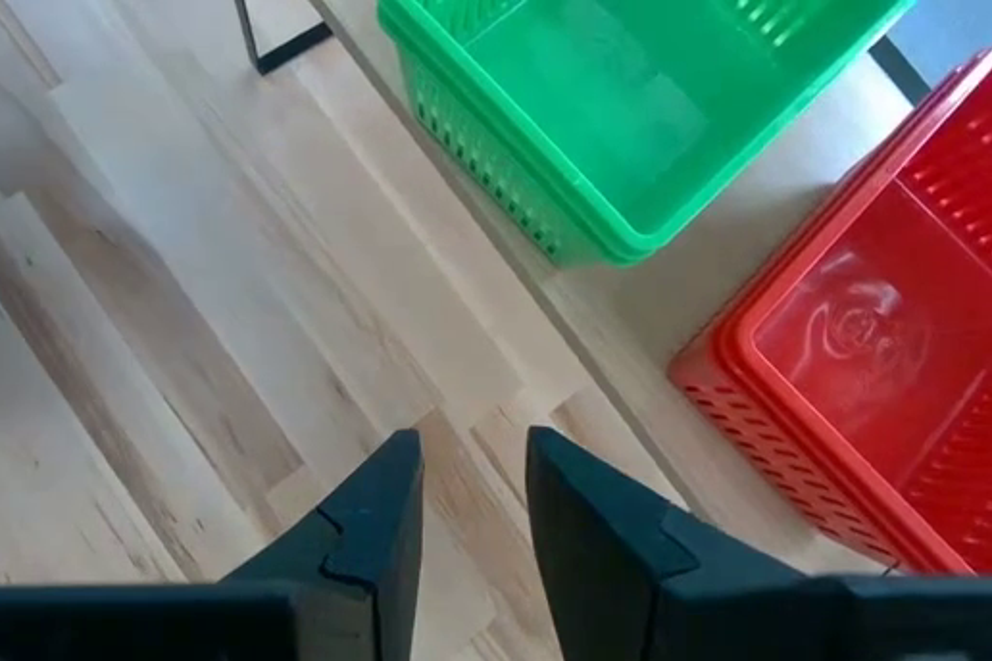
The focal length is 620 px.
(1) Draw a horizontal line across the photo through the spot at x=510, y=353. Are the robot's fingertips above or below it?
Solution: Below.
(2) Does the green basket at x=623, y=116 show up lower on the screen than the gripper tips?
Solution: No.
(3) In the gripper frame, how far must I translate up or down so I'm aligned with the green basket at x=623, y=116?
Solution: 5.6 cm up.
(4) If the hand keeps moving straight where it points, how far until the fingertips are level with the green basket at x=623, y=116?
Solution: 17.7 cm.
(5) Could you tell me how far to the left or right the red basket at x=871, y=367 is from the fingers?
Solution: 16.6 cm right.
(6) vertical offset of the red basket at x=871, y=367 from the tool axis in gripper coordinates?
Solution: 3.6 cm down.
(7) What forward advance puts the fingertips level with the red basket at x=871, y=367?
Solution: 12.8 cm.
